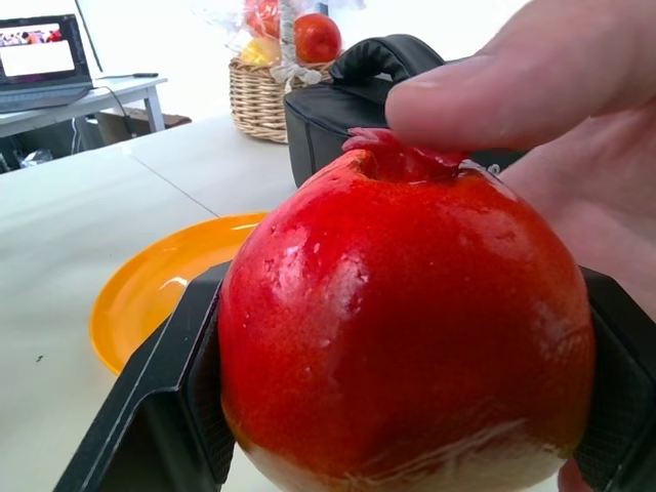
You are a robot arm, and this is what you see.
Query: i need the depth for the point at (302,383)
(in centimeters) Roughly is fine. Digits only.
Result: 5
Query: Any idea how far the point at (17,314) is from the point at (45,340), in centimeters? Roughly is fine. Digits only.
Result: 5
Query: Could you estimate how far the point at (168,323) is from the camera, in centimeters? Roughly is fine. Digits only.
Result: 7
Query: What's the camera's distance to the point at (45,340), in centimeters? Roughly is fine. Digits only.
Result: 29
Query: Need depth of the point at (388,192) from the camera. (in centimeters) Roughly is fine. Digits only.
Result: 6
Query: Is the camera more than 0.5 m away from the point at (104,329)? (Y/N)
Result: N
